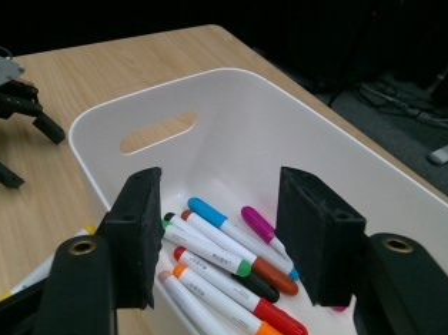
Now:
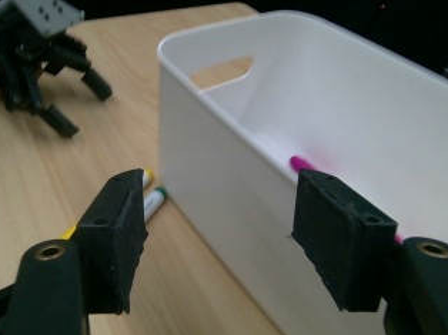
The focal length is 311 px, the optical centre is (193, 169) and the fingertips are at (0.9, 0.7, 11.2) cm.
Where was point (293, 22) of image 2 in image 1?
[234, 76]
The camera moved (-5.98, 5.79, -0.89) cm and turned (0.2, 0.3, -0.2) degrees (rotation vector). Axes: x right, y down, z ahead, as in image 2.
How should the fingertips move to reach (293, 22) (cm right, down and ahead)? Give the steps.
Same point in image 1: (234, 76)
Lens distortion: small
With the camera's turn undone = (234, 76) rotated by (-0.2, -0.3, 0.2) degrees = (233, 77)
Parallax in x = 233 - 293 = -60 px
Pixels from centre = 233 - 193 = 40 px
Depth = (focal length × move right - pixels from centre × move ahead) / parallax = (311 × (-5.98) - 40 × (-0.89)) / (-60) = (-1859.78 - (-35.6)) / (-60) = -1824.18 / (-60) = 30.4 cm
Right of the camera ≈ 9.8 cm
Down from the camera ≈ -14.5 cm
From the fingertips = (right, down, depth) - fingertips = (9.8, -14.5, 30.4) - (0.9, 0.7, 11.2) = (8.9, -15.2, 19.2) cm
Between the fingers? no
